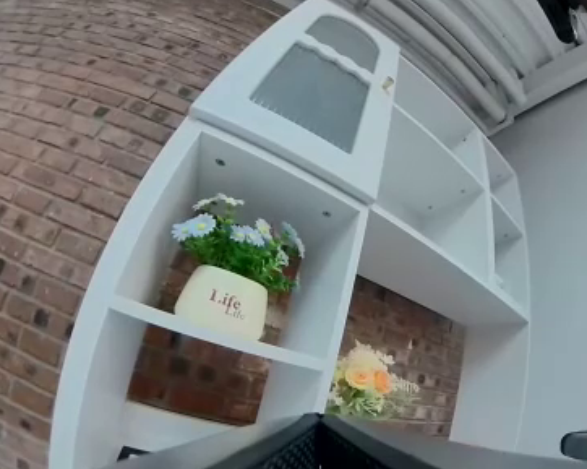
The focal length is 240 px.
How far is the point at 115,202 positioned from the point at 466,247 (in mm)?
907

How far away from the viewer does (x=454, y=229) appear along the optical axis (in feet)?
2.168

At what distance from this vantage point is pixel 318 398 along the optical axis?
9.87 inches

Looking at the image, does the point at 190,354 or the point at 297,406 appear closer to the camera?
the point at 297,406

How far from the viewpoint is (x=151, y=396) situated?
41.3 cm

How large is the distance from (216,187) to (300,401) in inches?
14.29

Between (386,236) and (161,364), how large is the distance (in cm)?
53.6

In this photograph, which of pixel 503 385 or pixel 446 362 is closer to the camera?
pixel 503 385

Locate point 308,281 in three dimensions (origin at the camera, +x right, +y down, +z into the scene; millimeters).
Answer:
(27, 83, 431)

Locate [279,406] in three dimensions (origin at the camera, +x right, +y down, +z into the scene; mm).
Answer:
(-28, 268, 325)

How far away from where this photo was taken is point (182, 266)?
0.543 m

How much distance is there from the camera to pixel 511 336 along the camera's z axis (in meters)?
0.556

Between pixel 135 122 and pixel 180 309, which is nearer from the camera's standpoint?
pixel 180 309

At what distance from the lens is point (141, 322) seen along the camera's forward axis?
364 millimetres

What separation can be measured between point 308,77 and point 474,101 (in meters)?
1.350

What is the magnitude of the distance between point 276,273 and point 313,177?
0.149m

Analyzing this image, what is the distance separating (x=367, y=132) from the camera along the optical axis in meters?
0.427

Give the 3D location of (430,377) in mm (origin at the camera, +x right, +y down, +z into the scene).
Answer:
(496, 498, 695)

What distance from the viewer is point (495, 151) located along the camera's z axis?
78.0 centimetres

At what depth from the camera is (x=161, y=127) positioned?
2.132ft

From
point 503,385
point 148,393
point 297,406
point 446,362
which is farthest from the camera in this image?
point 446,362

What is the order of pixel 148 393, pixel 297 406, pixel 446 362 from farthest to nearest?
1. pixel 446 362
2. pixel 148 393
3. pixel 297 406

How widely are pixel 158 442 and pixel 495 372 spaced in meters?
0.942
